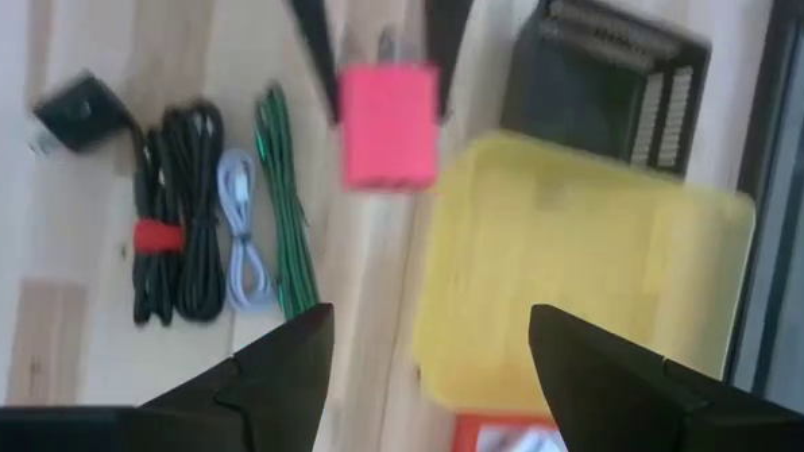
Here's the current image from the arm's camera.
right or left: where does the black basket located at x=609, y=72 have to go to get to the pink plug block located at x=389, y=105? left
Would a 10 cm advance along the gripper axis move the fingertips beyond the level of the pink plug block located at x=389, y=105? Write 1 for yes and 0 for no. 1
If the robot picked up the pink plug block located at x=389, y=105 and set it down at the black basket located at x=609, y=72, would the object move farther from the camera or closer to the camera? farther
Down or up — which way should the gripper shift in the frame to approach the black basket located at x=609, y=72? up
